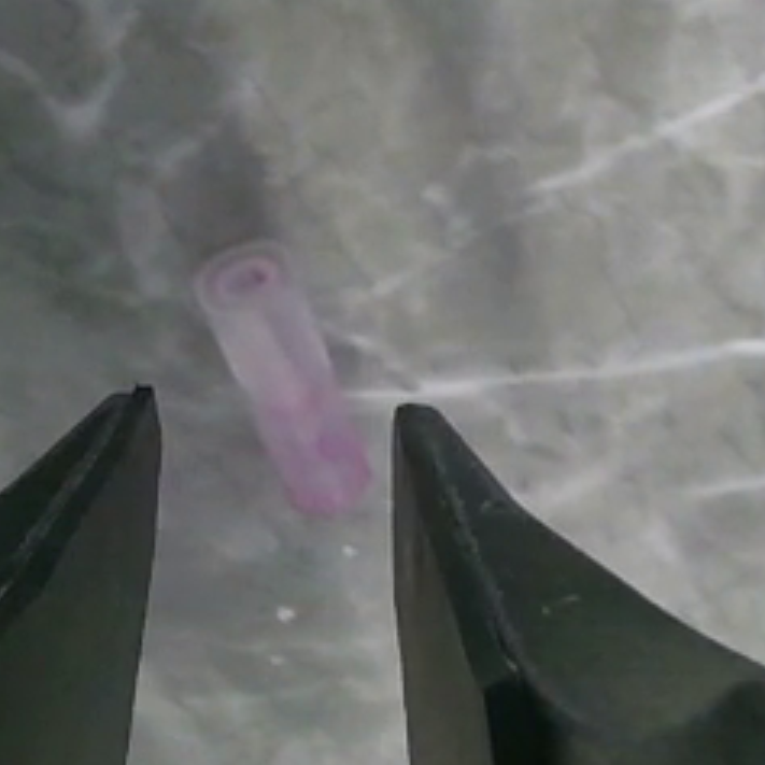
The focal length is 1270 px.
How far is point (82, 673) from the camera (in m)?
0.106
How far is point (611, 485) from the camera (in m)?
0.200
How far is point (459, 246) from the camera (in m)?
0.164
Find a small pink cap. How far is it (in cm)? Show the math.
Position in the image: (253, 301)
Edges: (250, 397), (327, 364)
Apparent size = sqrt((327 - 250)**2 + (397 - 364)**2) = 84 px
Real size ~ 1.1 cm
Distance = focal length * real size / apparent size = 1270 * 1.1 / 84 = 16.6 cm
